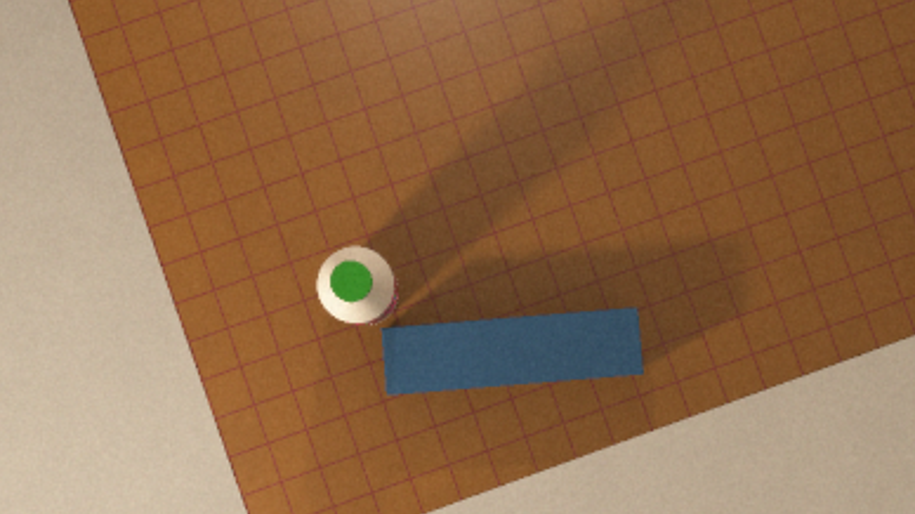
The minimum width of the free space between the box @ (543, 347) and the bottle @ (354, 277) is 0.7 centimetres.
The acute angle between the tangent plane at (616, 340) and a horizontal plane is 0°.
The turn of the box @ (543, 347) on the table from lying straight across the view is 5°.
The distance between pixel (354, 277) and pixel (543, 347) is 19.6 centimetres.
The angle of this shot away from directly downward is 4°.
